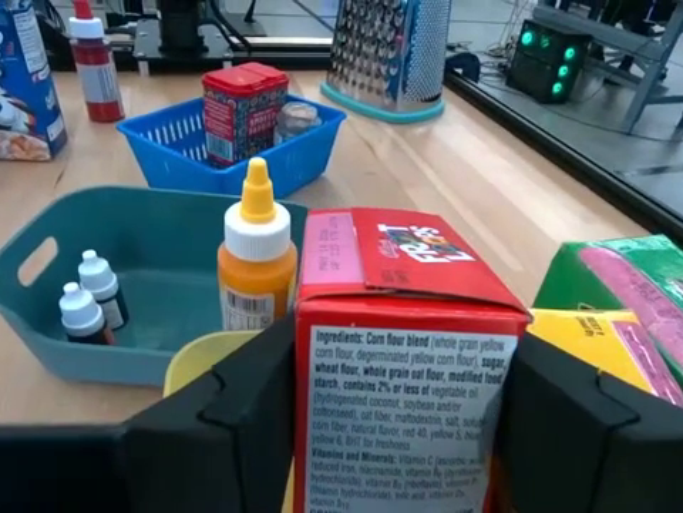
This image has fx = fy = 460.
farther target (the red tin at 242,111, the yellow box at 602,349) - The red tin.
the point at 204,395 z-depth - 6.6 centimetres.
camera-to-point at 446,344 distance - 8.2 centimetres.
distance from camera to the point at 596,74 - 341.4 centimetres.
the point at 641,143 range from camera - 291.5 centimetres.
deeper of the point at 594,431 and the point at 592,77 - The point at 592,77.
